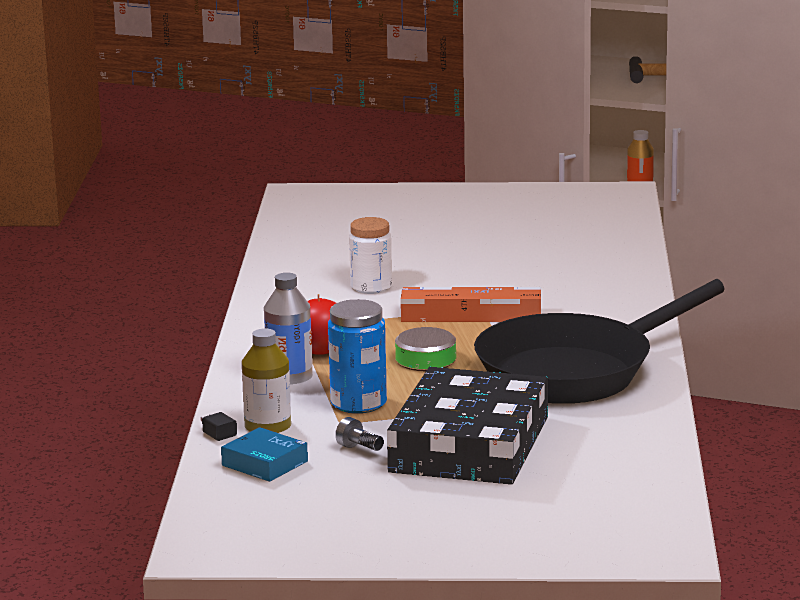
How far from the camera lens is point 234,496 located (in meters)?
2.934

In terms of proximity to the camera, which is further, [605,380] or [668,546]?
[605,380]

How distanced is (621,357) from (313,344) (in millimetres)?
429

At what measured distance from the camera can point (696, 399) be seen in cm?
486.7

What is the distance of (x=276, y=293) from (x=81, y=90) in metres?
3.132

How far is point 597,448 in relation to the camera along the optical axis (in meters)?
3.043

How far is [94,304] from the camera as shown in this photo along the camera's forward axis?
5438 mm

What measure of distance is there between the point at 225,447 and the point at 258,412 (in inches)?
4.17

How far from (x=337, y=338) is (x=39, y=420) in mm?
1842

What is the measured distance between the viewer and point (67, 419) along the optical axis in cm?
483.9

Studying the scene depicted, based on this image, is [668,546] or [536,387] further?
[536,387]

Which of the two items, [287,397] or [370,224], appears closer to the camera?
[287,397]

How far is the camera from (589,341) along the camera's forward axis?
3.342 meters

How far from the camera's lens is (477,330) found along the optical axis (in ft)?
11.238

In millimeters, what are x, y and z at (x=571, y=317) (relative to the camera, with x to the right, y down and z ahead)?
(242, 25, 3355)

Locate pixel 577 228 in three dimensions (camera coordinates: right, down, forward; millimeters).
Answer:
(285, -115, 3824)

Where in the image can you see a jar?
(370, 255)

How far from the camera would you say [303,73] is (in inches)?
271.31
